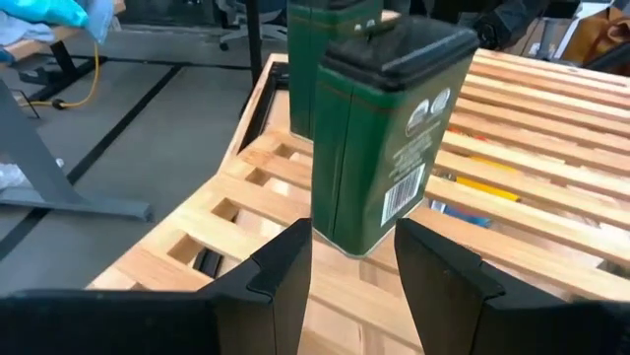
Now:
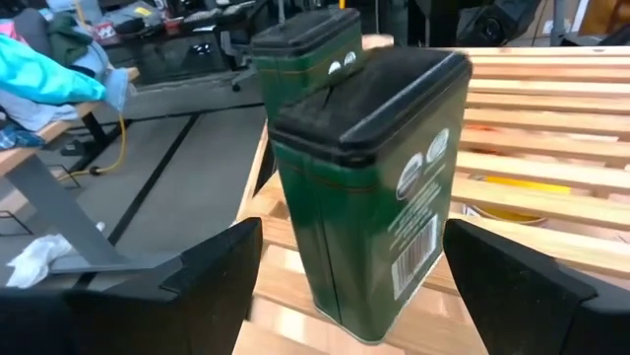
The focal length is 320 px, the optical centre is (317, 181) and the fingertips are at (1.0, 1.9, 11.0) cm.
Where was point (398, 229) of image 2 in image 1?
[398, 162]
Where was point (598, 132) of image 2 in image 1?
[563, 136]
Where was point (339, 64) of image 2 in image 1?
[361, 27]
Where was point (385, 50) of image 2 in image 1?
[410, 18]
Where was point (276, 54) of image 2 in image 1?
[312, 5]
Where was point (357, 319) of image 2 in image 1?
[349, 232]
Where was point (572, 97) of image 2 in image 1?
[544, 104]
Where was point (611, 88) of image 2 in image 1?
[577, 103]
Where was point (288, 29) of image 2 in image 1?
out of view
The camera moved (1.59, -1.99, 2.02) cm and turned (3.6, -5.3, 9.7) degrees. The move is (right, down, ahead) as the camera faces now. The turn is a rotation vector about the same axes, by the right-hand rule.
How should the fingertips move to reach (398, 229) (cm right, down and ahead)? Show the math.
In image 1: (398, 162)
Lens distortion: small
With the camera's turn undone = (398, 162) rotated by (-3.6, 5.3, -9.7) degrees = (427, 166)
Shift in y = 166 - 229 = -63 px
Pixels from centre = 166 - 181 = -15 px
Depth = (focal length * move down - pixels from centre * move ahead) / shift = (320 * (-1.99) - (-15) * 2.02) / (-63) = (-636.8 - (-30.3)) / (-63) = -606.5 / (-63) = 9.6 cm
Right of the camera = (x - centre x) * depth / focal length = (398 - 317) * 9.6 / 320 = 2.4 cm
Down from the camera = (y - centre y) * depth / focal length = (229 - 181) * 9.6 / 320 = 1.4 cm
Offset = (right, down, depth) - fingertips = (2.4, 1.4, 9.6) - (1.0, 1.9, 11.0) = (1.4, -0.5, -1.4) cm
Is that point where the fingertips would close? yes
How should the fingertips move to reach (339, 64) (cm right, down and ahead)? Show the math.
In image 1: (361, 27)
Lens distortion: small
With the camera's turn undone = (361, 27) rotated by (-3.6, 5.3, -9.7) degrees = (365, 42)
Shift in x = 365 - 339 = 26 px
Pixels from centre = 365 - 317 = 48 px
Depth = (focal length * move right - pixels from centre * move ahead) / shift = (320 * 1.59 - 48 * 2.02) / 26 = (508.8 - 96.96) / 26 = 411.84 / 26 = 15.8 cm
Right of the camera = (x - centre x) * depth / focal length = (339 - 317) * 15.8 / 320 = 1.1 cm
Down from the camera = (y - centre y) * depth / focal length = (64 - 181) * 15.8 / 320 = -5.8 cm
Offset = (right, down, depth) - fingertips = (1.1, -5.8, 15.8) - (1.0, 1.9, 11.0) = (0.1, -7.7, 4.8) cm
Is that point where the fingertips would close? no
